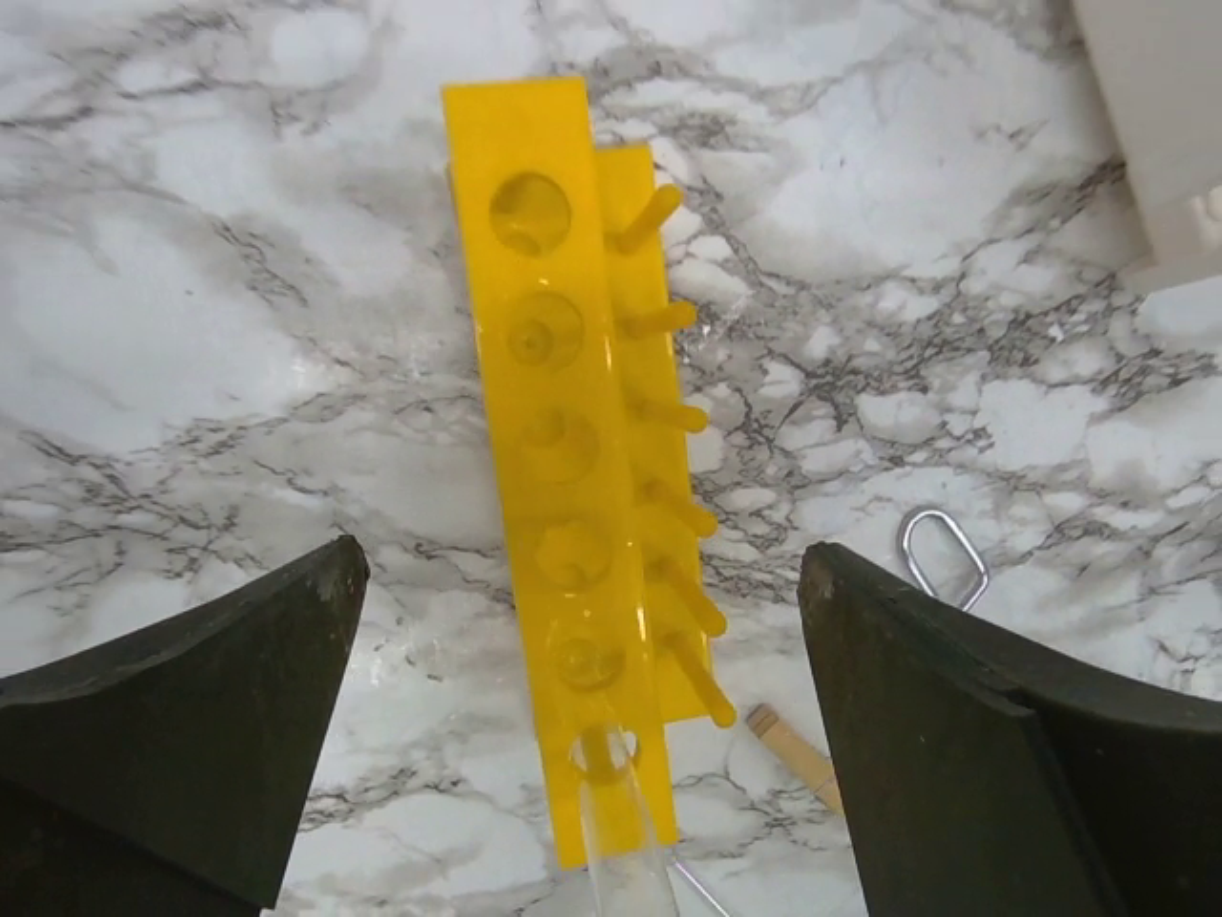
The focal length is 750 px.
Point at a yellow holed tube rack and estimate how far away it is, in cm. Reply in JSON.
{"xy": [562, 214], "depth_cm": 20.5}
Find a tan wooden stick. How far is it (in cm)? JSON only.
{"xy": [816, 772], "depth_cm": 32.3}
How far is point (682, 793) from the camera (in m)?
0.33
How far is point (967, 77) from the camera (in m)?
0.31
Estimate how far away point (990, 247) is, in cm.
32.1
